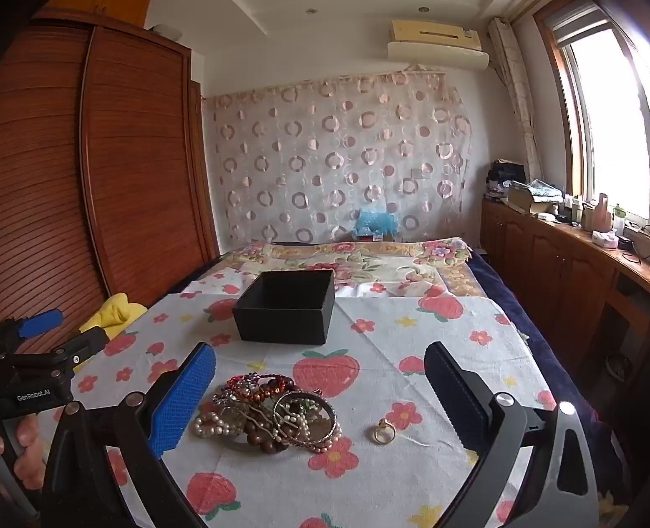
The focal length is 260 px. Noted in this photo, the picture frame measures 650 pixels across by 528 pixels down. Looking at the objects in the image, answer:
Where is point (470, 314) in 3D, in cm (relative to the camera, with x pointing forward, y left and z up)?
(35.8, -23.3, -7.8)

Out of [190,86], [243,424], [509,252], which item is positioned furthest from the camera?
[509,252]

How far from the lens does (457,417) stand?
67 mm

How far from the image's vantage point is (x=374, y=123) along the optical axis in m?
1.866

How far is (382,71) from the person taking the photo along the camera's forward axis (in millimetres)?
1682

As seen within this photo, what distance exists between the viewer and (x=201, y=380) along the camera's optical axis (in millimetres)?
89

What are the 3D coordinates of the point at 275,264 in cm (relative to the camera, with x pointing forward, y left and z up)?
(139.7, 26.9, 0.0)

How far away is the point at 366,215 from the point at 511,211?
1208mm

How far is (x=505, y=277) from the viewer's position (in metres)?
1.585

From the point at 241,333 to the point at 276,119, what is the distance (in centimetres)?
212.1

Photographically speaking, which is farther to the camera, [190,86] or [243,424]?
[190,86]

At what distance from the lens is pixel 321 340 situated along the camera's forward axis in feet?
1.090

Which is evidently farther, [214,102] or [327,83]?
[214,102]

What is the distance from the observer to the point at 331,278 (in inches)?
15.76

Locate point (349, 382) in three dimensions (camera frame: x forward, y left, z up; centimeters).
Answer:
(26.8, -2.9, -13.4)

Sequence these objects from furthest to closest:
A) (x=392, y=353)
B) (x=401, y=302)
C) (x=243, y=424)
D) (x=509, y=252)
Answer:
(x=509, y=252) > (x=401, y=302) > (x=392, y=353) > (x=243, y=424)

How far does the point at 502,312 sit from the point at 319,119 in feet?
6.754

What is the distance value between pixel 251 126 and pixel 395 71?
1347 mm

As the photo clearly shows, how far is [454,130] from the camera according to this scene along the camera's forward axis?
1743 millimetres

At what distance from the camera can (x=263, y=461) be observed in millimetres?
176

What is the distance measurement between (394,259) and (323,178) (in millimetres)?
1105

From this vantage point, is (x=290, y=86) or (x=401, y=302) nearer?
(x=401, y=302)

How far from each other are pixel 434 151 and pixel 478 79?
898mm
